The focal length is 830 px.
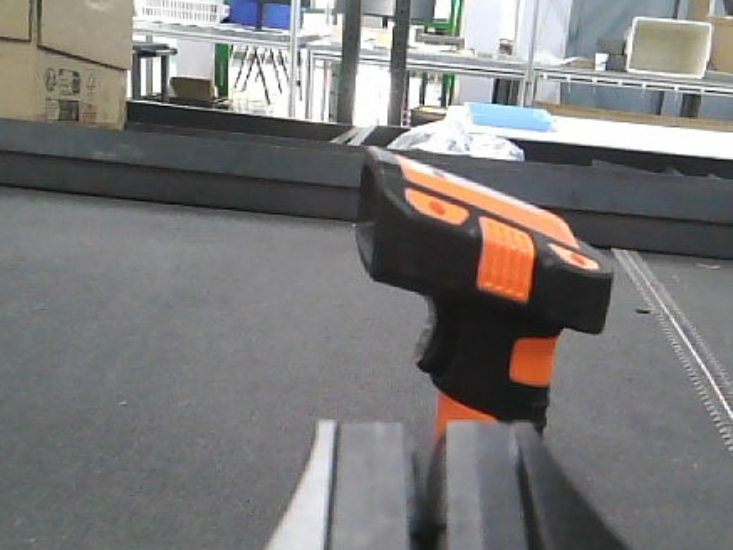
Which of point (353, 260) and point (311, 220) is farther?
point (311, 220)

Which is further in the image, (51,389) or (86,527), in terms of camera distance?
(51,389)

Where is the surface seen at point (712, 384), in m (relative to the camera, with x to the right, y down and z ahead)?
(0.246, 0.079, 0.581)

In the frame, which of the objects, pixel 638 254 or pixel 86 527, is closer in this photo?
pixel 86 527

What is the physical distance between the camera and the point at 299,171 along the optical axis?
3.073 feet

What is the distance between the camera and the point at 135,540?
15.12 inches

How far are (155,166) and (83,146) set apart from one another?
0.08m

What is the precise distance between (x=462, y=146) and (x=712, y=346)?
104.2cm

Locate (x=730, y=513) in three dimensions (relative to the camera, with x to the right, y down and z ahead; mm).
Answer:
(191, 126, 428)

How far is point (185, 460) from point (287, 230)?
46.4 cm

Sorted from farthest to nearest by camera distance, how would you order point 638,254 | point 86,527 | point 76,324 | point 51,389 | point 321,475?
point 638,254 → point 76,324 → point 51,389 → point 86,527 → point 321,475

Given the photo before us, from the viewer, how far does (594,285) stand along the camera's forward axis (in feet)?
0.96

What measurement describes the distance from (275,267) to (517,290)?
1.624 feet

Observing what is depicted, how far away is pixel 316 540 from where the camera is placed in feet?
0.30

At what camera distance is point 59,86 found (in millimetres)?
1030

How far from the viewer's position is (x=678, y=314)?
71.3 centimetres

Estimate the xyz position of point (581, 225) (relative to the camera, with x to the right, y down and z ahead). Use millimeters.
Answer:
(239, -55, 913)

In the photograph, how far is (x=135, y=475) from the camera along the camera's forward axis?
0.44 meters

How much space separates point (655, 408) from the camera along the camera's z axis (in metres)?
0.54

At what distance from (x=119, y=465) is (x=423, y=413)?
17.8 cm

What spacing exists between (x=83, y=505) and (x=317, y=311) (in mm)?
289

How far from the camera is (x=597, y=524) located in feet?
0.29

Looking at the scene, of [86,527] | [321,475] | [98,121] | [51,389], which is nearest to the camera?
[321,475]
